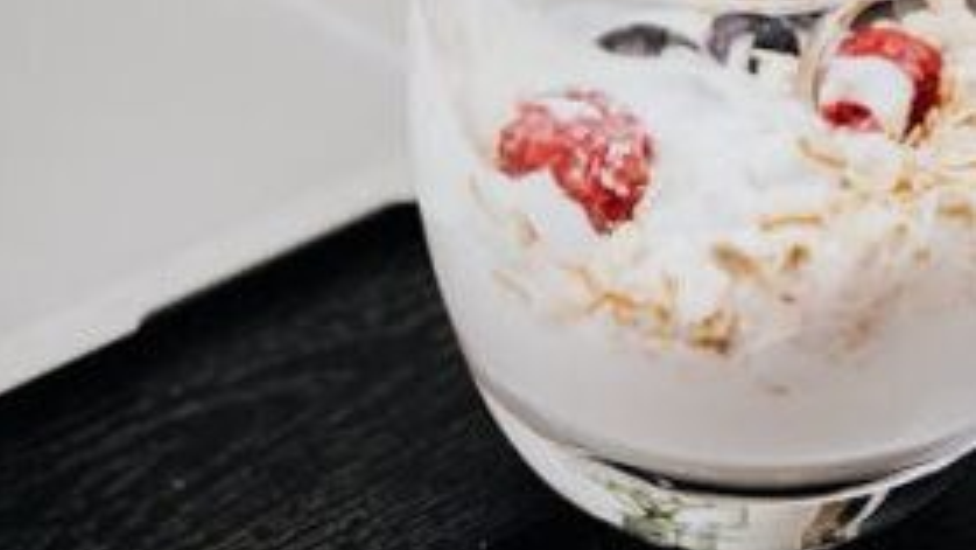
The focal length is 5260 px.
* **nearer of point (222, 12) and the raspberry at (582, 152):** raspberry at (582, 152)
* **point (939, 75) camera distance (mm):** 681
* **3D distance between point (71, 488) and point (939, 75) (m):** 0.135
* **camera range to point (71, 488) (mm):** 730
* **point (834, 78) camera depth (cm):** 68.3
